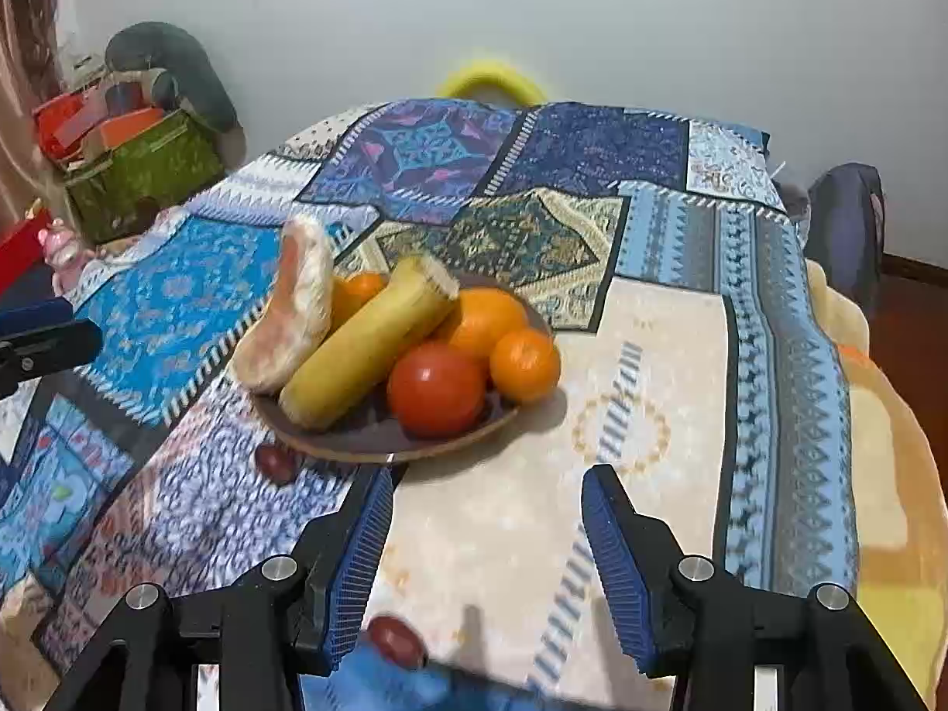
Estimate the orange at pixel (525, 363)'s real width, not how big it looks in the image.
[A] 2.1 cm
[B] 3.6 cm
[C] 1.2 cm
B

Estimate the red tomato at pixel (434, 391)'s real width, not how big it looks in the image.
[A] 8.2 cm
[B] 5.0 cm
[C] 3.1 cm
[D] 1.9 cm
B

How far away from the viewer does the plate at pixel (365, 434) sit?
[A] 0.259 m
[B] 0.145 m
A

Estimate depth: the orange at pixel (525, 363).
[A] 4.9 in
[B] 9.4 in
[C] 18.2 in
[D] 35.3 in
B

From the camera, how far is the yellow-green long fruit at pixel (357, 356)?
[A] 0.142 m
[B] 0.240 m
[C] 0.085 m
B

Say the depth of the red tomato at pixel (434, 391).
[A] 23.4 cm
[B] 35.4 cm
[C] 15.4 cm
A

